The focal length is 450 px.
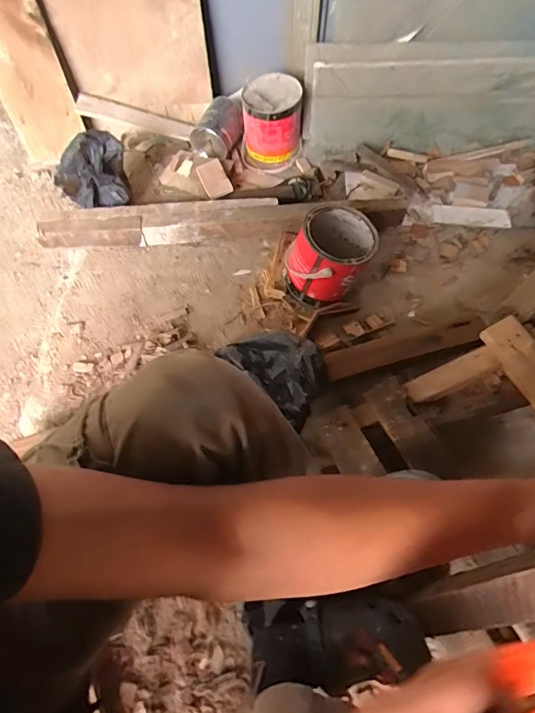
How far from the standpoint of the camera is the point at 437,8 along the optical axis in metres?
1.05

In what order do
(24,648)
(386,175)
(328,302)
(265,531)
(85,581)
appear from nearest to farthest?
(85,581) < (265,531) < (24,648) < (328,302) < (386,175)

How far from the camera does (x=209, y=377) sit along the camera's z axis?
34.3 cm

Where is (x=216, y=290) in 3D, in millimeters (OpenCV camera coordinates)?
(-117, -150, 1010)

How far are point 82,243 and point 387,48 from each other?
0.90 m

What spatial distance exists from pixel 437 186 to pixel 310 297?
48.4 centimetres

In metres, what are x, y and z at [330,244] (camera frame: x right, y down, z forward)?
(0.137, -0.248, 0.990)

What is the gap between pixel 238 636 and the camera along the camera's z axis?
70.6 centimetres

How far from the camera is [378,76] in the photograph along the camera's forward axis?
3.729 ft

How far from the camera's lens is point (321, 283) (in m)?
0.91

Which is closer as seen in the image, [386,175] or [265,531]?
[265,531]

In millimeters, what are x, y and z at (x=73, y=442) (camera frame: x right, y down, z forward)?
(-140, 62, 323)

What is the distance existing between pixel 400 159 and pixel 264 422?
1.03 metres

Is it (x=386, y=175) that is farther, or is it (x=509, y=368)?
(x=386, y=175)

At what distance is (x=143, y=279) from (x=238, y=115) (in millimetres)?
536

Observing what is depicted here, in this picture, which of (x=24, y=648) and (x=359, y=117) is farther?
(x=359, y=117)

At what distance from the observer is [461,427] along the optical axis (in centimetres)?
81.7

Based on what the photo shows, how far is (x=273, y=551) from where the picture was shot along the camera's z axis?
0.30 metres

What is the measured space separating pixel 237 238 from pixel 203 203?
0.378 ft

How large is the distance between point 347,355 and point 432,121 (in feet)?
2.33

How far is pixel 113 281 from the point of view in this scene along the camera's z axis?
1.04 m

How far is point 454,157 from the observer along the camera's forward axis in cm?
116.1

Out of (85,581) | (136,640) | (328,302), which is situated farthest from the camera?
(328,302)
